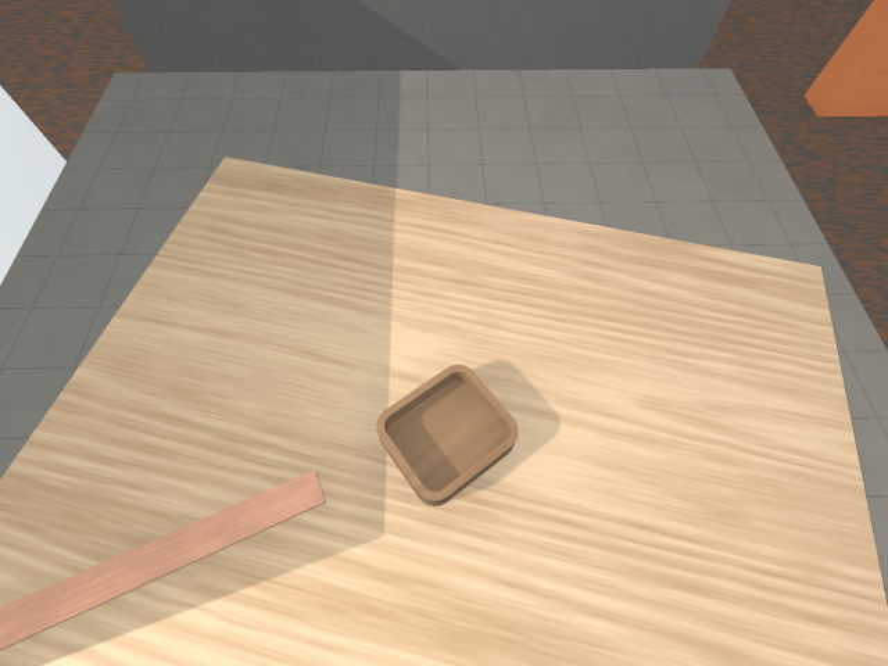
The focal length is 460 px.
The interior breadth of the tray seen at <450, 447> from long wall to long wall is 5.8 centimeters.
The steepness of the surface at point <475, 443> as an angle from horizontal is 0°.
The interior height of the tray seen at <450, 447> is 1.6 centimeters.
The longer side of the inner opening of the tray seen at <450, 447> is 6.7 centimeters.
